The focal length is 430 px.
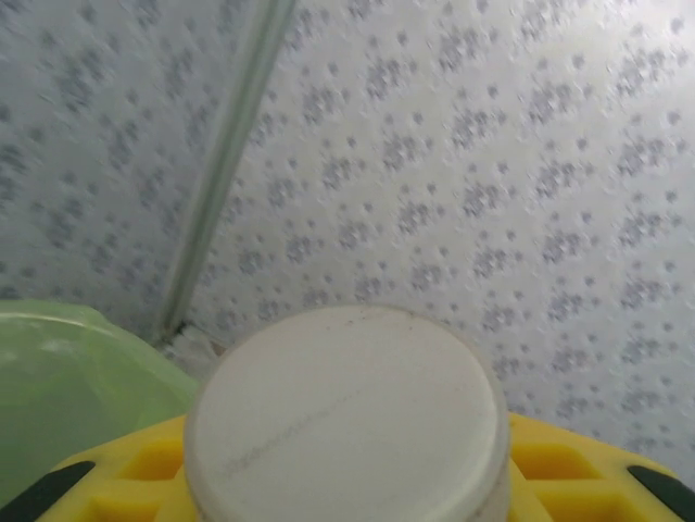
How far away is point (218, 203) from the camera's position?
611 mm

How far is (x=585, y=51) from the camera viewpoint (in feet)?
1.425

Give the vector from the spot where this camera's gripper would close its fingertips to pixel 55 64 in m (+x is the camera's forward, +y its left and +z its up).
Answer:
(0.185, 0.197, 0.165)

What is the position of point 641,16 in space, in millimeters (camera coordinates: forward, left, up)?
(413, -282, 239)

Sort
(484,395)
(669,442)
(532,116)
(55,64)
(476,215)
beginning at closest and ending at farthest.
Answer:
(484,395)
(55,64)
(532,116)
(476,215)
(669,442)

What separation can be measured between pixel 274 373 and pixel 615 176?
527 mm

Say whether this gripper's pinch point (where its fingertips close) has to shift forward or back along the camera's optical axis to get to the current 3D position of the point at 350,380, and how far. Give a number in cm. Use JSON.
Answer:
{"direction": "back", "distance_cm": 3.0}

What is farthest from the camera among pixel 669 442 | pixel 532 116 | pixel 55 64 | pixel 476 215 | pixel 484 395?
pixel 669 442

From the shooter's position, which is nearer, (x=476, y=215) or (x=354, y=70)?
(x=354, y=70)

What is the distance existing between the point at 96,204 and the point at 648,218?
1.934 feet

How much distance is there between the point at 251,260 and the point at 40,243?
31.7cm

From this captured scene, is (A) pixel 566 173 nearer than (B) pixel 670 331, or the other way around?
(A) pixel 566 173

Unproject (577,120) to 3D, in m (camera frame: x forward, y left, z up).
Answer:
(0.463, -0.246, 0.155)

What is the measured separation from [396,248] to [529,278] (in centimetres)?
17.7

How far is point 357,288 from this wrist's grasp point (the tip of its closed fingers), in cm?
53.4

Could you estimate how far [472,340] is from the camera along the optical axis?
0.616m

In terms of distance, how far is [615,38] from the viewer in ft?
1.392

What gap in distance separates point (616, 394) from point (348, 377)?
671mm

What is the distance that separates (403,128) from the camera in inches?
20.17

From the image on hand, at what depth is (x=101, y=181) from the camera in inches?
15.11

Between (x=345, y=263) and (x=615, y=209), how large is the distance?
344mm

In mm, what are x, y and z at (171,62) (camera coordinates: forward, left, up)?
(385, 166, 181)

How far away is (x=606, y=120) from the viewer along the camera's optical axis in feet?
1.495

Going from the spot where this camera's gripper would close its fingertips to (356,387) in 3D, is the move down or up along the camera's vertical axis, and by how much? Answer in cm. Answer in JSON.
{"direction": "up", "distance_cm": 1.7}

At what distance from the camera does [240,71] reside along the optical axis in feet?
1.624

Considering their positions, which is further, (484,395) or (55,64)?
(55,64)

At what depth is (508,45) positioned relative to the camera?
44.8 centimetres
